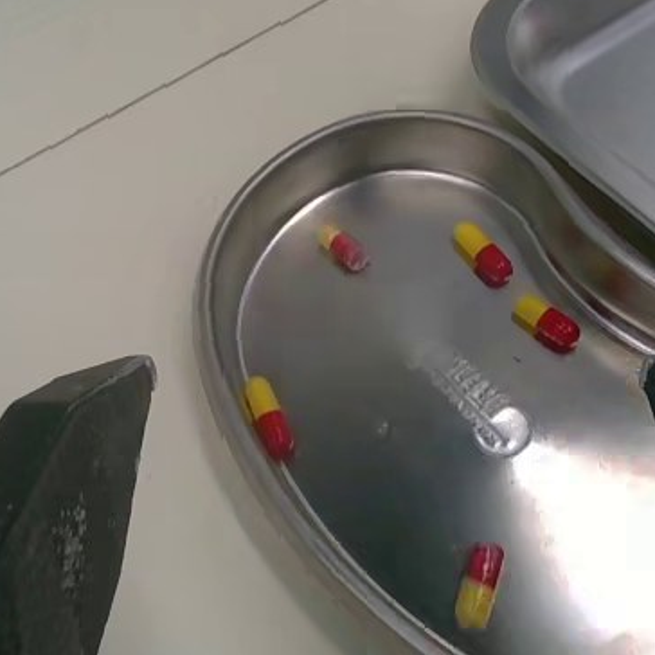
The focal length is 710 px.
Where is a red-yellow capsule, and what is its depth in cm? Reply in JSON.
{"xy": [551, 328], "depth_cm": 19.7}
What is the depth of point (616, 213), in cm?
19.8
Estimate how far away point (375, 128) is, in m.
0.223
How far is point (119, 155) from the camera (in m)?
0.265
